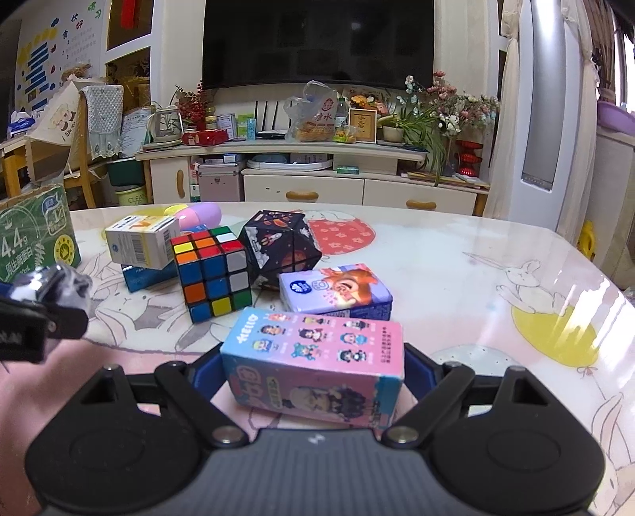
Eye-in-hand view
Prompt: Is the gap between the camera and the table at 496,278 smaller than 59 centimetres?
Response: Yes

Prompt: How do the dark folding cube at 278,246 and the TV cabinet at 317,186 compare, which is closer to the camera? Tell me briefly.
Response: Closer: the dark folding cube

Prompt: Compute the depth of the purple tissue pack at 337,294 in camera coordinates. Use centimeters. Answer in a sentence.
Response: I'd say 20.1 centimetres.

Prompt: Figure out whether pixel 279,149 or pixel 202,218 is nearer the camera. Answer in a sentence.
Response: Pixel 202,218 is closest.

